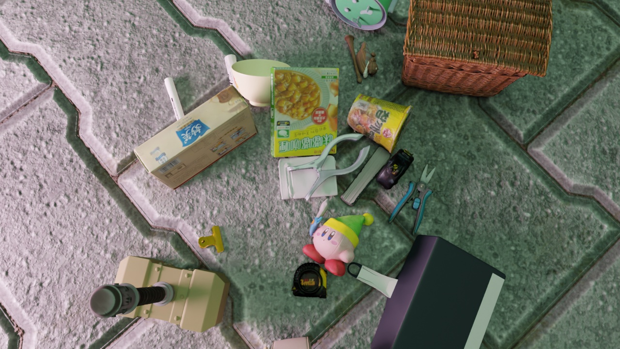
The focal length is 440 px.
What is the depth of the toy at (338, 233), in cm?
84.6
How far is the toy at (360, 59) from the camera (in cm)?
93.2
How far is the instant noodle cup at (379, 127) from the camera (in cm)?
87.8
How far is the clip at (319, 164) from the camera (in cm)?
85.7
